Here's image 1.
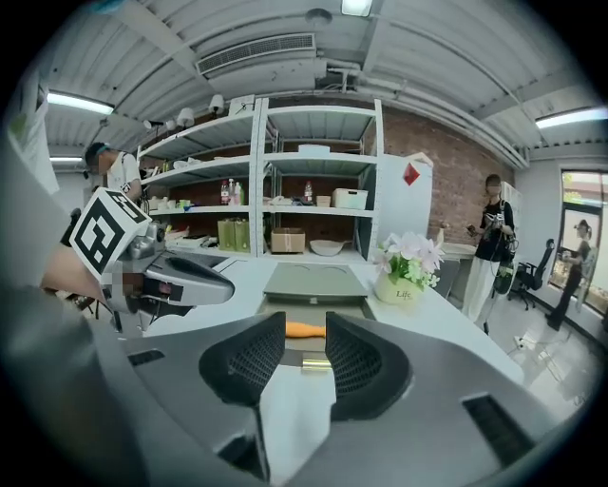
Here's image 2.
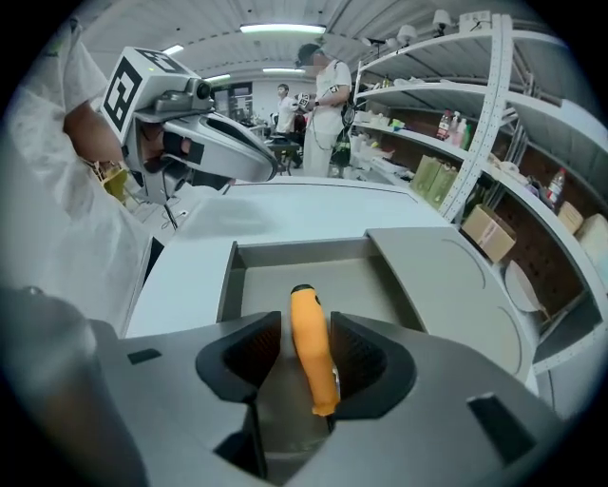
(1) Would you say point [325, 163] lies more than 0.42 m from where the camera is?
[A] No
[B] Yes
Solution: [B] Yes
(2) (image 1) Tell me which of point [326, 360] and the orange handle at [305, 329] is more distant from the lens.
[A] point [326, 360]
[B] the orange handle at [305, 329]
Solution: [B] the orange handle at [305, 329]
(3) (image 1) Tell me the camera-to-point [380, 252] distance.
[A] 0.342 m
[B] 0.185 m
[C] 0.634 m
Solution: [A] 0.342 m
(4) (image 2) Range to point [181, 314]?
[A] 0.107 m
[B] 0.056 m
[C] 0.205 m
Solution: [A] 0.107 m
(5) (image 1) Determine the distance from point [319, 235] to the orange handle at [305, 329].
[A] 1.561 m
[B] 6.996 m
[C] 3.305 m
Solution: [A] 1.561 m
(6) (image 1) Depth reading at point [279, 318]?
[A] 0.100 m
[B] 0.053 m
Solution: [A] 0.100 m
